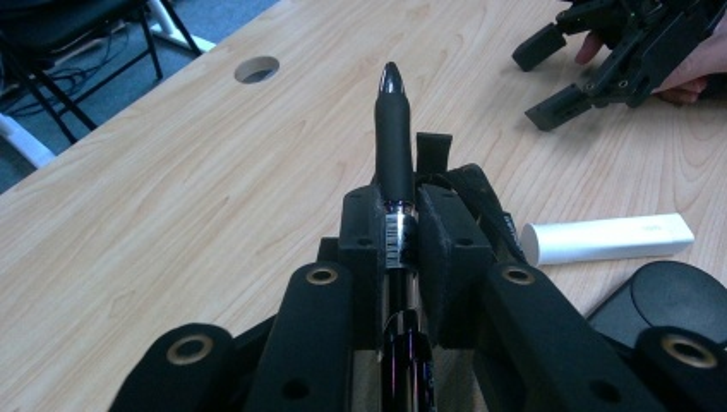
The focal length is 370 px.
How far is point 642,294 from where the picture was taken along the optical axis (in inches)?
7.75

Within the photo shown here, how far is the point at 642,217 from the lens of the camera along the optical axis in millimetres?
220

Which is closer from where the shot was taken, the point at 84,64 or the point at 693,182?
the point at 693,182

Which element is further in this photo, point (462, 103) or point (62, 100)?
point (62, 100)

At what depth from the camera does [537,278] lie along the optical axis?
0.07 meters

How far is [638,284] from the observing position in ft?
0.66

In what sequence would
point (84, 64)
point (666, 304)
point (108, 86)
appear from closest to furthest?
1. point (666, 304)
2. point (108, 86)
3. point (84, 64)

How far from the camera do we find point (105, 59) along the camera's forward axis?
164.7 cm

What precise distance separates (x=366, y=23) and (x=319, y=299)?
42.6 cm

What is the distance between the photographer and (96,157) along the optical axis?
34.5 cm

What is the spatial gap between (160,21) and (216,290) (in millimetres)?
1806

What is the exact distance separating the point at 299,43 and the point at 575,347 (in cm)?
43.0

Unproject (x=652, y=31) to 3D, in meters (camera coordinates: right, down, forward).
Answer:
(0.184, -0.111, 0.235)

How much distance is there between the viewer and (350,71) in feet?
1.23

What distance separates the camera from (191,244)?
27.2cm

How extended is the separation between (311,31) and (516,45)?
0.23m

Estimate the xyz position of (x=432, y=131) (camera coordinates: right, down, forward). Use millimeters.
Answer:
(58, -63, 310)
